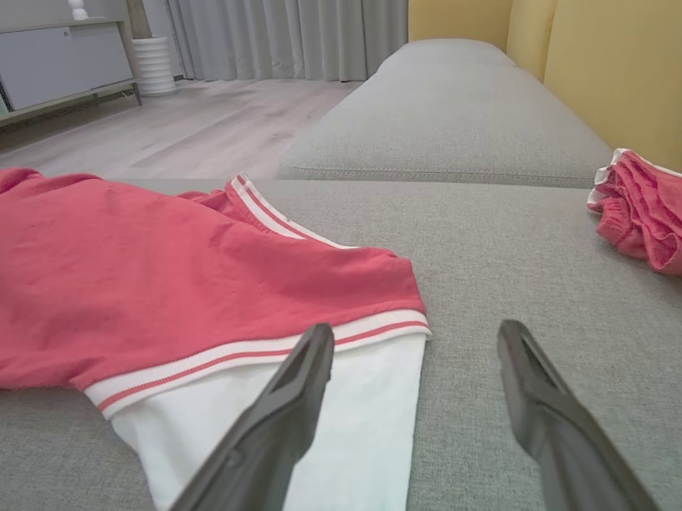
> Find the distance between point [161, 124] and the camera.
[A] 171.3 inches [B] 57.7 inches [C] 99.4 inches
C
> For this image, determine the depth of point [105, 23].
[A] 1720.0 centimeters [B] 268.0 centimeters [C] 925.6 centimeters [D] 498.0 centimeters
B
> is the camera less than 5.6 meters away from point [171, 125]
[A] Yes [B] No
A
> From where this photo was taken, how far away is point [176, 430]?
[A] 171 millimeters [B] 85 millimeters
A
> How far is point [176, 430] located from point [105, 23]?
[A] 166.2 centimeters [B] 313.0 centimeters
B
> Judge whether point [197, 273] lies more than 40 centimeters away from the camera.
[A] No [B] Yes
A
